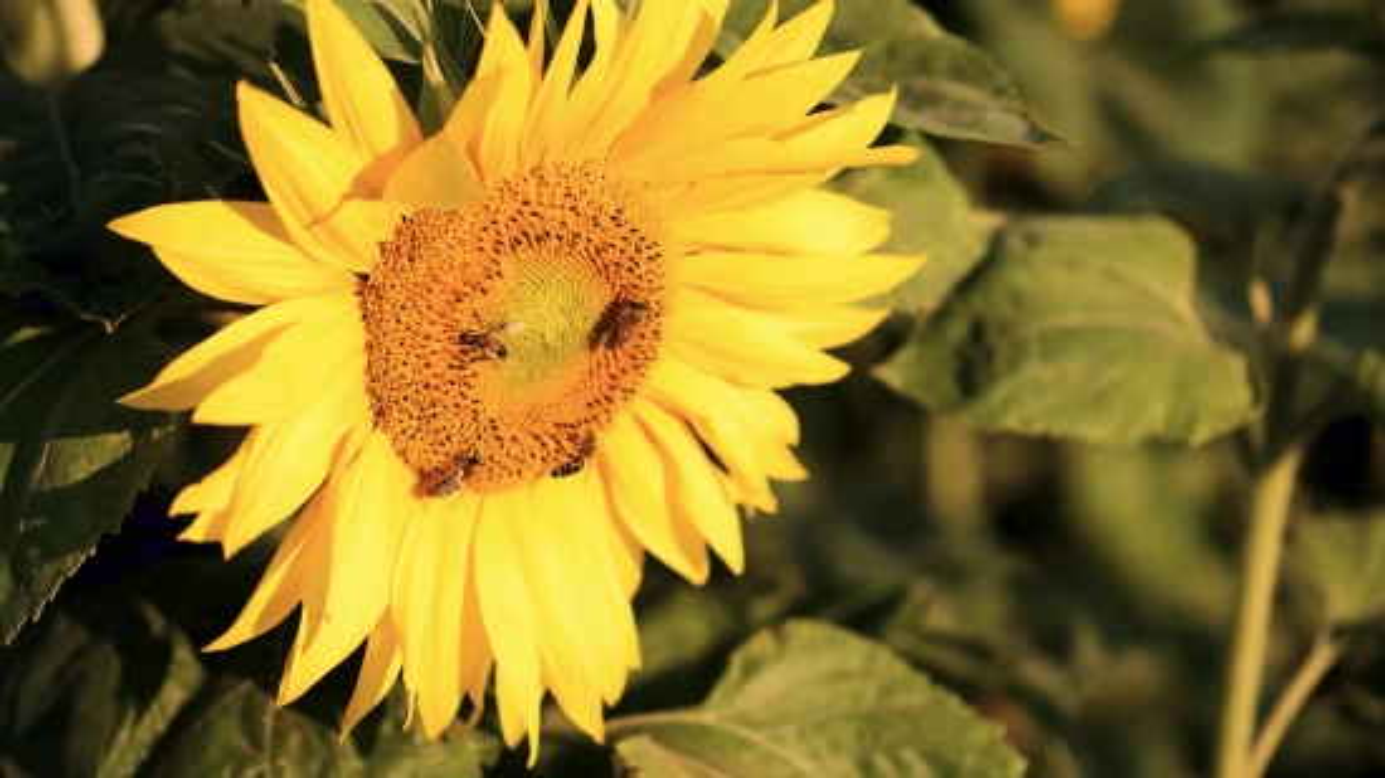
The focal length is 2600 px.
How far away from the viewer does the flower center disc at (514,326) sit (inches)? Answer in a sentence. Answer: I'd say 22.3 inches.
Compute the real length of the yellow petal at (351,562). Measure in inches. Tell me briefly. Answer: Roughly 2.3 inches at its longest.
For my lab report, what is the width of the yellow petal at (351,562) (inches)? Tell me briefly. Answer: Around 0.6 inches across.
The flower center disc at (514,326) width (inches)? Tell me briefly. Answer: Around 3.1 inches across.
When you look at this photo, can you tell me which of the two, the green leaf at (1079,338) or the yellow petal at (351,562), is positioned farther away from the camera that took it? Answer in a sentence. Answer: My answer is the green leaf.
